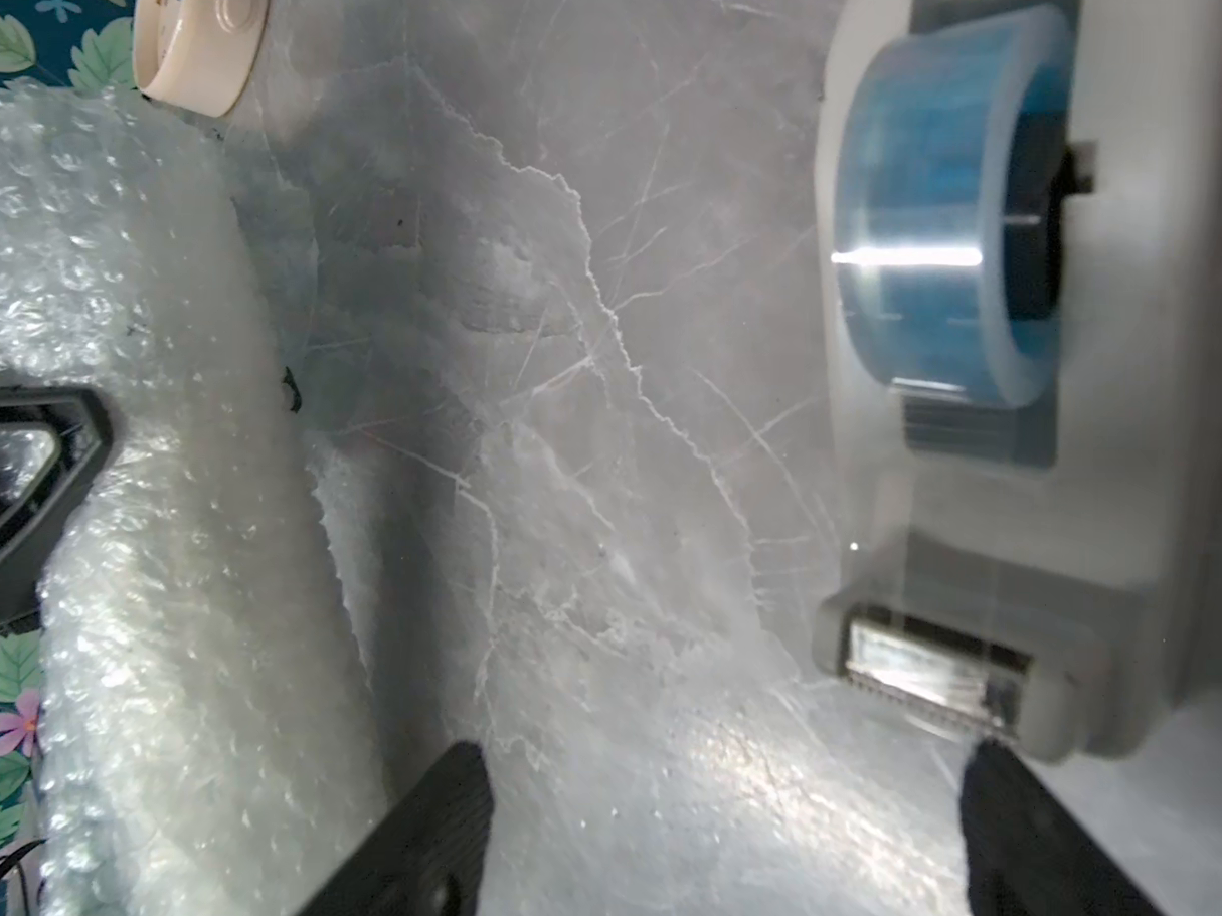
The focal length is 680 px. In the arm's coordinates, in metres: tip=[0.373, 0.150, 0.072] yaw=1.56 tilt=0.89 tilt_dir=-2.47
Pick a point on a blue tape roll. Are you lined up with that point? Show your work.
Blue tape roll: at (946, 97)
Going straight down, the gripper lands at: (882, 699)
Error right in the image ≈ 0.041 m
Error up in the image ≈ 0.078 m
Image right, in the arm's axes = (cos(yaw), sin(yaw)) = (cos(1.56), sin(1.56)) = (0.011, 1.000)
Image up, in the arm's axes = (-sin(yaw), cos(yaw)) = (-1.000, 0.011)
Move = error right · image right + error up · image up = 0.041 · (0.011, 1.000) + 0.078 · (-1.000, 0.011) = (-0.078, 0.042) m
Goal = tip + move = (0.373, 0.150) + (-0.078, 0.042) = (0.295, 0.192) m
Length of the move = √((-0.078)² + 0.042²) = 0.089 m
Lined up (within 0.02 m)? 0.089 ≥ 0.02, so no
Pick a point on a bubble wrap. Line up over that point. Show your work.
Bubble wrap: at (208, 775)
Going straight down, the gripper lands at: (882, 699)
Error right in the image ≈ -0.157 m
Error up in the image ≈ -0.028 m
Image right, in the arm's axes = (cos(yaw), sin(yaw)) = (cos(1.56), sin(1.56)) = (0.011, 1.000)
Image up, in the arm's axes = (-sin(yaw), cos(yaw)) = (-1.000, 0.011)
Move = error right · image right + error up · image up = -0.157 · (0.011, 1.000) + (-0.028) · (-1.000, 0.011) = (0.026, -0.157) m
Goal = tip + move = (0.373, 0.150) + (0.026, -0.157) = (0.399, -0.007) m
Length of the move = √(0.026² + (-0.157)²) = 0.159 m
Already lined up (within 0.02 m)? 0.159 ≥ 0.02, so no
